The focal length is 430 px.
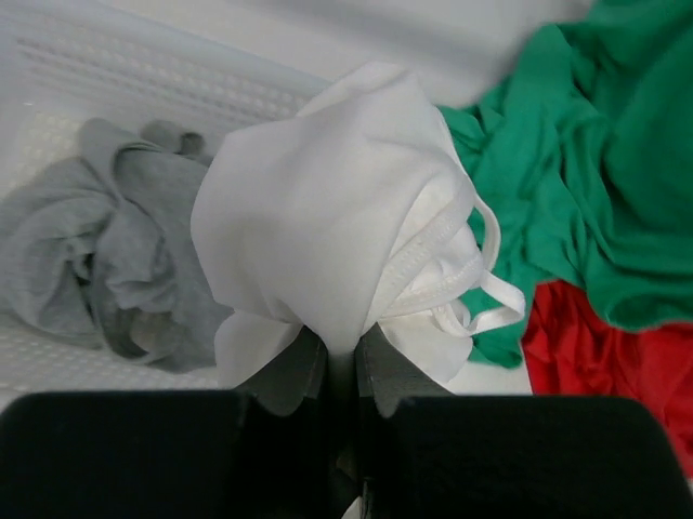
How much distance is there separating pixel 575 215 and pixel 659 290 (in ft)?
0.332

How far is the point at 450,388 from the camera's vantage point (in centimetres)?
40.4

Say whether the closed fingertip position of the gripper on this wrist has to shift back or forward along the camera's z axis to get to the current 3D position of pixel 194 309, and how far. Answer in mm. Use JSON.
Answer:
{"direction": "forward", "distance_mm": 163}

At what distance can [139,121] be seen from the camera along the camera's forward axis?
0.366m

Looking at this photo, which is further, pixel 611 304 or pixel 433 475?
pixel 611 304

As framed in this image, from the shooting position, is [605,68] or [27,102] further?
[605,68]

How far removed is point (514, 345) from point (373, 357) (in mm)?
356

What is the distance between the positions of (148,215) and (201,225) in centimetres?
19.8

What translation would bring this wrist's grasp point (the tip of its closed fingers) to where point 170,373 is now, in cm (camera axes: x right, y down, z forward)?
(-13.9, 6.7, 18.3)

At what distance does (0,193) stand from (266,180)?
0.347 meters

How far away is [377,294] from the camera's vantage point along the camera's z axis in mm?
116

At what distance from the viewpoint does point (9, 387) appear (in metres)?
0.323

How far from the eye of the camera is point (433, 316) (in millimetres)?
161

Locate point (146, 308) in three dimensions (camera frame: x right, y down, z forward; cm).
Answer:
(-14.7, 3.1, 30.6)

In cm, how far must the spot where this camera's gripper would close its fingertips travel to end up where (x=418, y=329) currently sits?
2.9

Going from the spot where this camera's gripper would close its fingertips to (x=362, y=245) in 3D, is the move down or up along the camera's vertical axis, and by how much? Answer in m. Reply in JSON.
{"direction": "up", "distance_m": 0.022}

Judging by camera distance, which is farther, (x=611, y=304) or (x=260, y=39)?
(x=260, y=39)

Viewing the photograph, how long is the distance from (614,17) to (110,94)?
1.604 feet

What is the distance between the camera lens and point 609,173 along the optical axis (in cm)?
44.5

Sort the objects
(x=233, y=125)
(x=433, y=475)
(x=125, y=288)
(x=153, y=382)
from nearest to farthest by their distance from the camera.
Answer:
(x=433, y=475)
(x=125, y=288)
(x=153, y=382)
(x=233, y=125)

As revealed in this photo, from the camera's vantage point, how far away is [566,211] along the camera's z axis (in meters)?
0.412

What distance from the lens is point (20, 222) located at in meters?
0.320

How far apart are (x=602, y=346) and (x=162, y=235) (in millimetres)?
395

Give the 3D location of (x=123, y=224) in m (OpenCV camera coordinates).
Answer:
(-0.153, -0.028, 0.286)

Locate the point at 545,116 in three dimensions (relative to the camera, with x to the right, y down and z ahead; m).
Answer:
(0.198, -0.152, 0.425)

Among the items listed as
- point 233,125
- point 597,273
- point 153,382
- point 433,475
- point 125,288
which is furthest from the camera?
point 597,273

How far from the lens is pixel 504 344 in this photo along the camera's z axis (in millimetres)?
408
